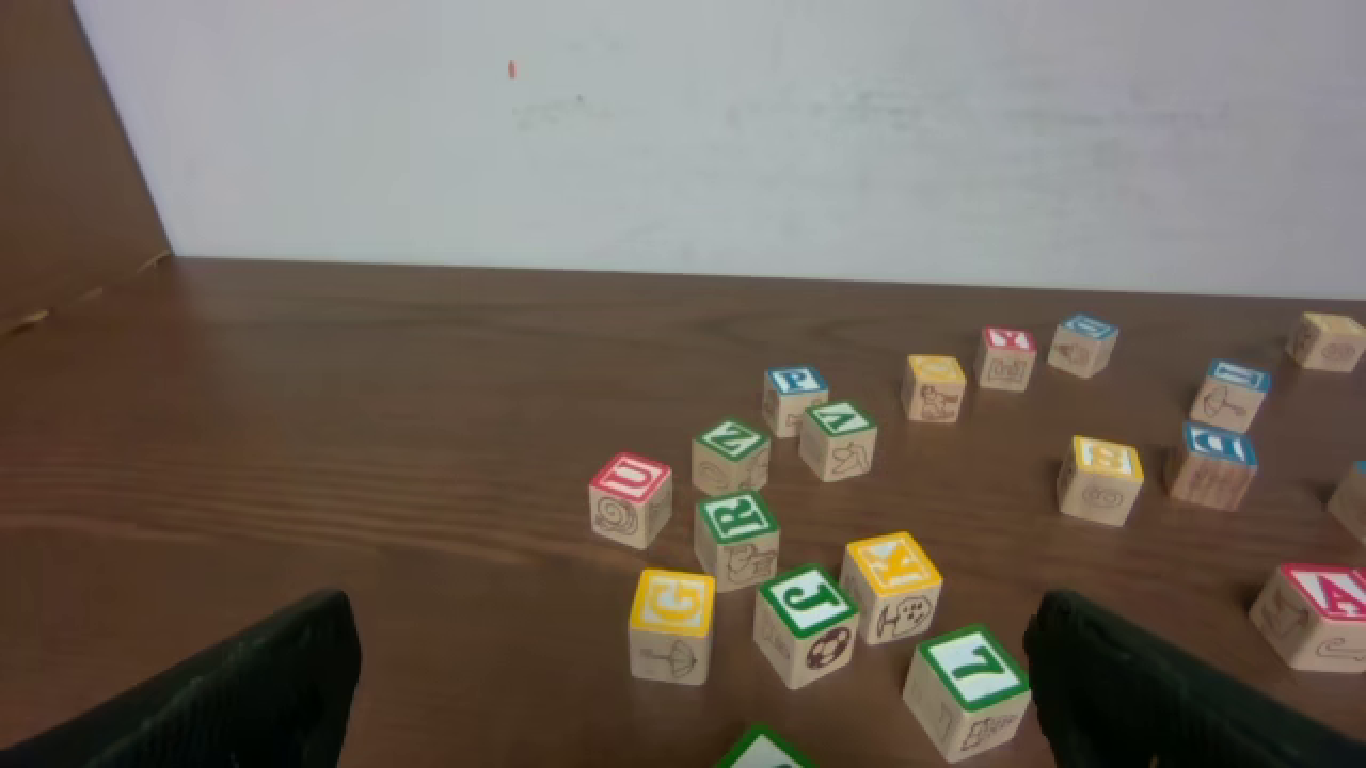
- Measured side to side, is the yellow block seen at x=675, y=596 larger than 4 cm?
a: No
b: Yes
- a
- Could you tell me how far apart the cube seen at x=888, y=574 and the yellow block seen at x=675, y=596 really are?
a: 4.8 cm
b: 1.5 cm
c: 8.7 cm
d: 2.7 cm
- c
